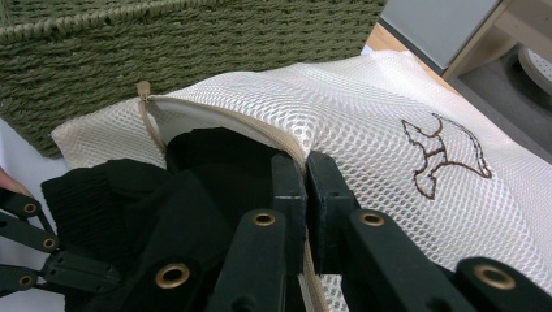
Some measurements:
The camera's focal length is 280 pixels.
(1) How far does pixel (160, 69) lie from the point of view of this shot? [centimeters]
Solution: About 23.4 cm from the camera.
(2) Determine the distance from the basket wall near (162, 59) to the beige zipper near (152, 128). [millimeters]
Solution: roughly 58 mm
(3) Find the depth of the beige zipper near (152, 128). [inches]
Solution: Depth: 8.5 in.
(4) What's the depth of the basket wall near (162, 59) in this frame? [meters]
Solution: It's roughly 0.227 m from the lens.
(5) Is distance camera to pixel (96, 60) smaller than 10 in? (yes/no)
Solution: Yes
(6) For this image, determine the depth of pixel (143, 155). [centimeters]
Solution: It's about 22.9 cm away.
